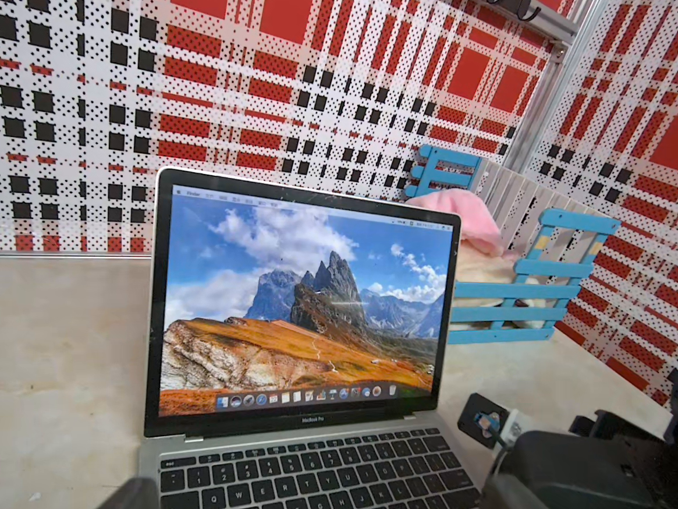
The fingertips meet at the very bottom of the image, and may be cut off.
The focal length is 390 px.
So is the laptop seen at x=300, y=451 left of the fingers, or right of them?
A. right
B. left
B
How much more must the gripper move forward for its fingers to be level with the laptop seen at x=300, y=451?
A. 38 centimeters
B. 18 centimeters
B
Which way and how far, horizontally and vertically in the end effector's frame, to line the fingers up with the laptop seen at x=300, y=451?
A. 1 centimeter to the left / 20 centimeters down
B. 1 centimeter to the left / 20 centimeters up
A
